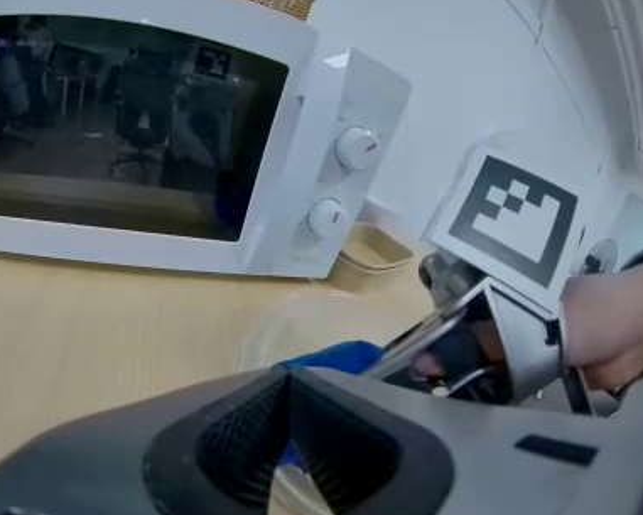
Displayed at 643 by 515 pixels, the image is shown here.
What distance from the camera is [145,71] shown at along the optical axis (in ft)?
0.42

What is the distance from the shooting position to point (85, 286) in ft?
0.57

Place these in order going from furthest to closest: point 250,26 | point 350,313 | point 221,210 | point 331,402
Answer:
point 350,313 → point 221,210 → point 250,26 → point 331,402

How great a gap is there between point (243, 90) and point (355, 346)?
7.94 inches

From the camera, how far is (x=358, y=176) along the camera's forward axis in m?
0.26

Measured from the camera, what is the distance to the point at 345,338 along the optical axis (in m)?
0.27

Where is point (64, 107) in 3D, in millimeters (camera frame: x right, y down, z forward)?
(-183, -109, 111)

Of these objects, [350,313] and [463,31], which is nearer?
[350,313]

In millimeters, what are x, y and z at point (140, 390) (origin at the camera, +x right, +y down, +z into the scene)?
(-119, 94, 138)

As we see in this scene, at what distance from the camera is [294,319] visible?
0.26 meters

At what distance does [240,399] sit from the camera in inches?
3.02

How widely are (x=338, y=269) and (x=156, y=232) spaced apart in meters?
0.22

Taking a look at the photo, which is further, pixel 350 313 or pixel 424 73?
pixel 424 73

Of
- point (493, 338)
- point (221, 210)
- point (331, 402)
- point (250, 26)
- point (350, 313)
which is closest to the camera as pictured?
point (331, 402)

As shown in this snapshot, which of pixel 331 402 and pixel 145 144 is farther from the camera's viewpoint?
pixel 145 144

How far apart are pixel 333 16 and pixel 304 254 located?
1.12 meters

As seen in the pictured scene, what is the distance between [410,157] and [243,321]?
1383 millimetres

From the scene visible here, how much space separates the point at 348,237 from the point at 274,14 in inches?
14.06

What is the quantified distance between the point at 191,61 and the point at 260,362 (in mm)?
239

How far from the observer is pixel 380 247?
469 mm

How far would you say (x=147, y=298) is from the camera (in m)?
0.20

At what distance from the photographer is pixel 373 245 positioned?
18.72 inches

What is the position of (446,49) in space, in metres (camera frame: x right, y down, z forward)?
(0.688, -1.058, 1.050)
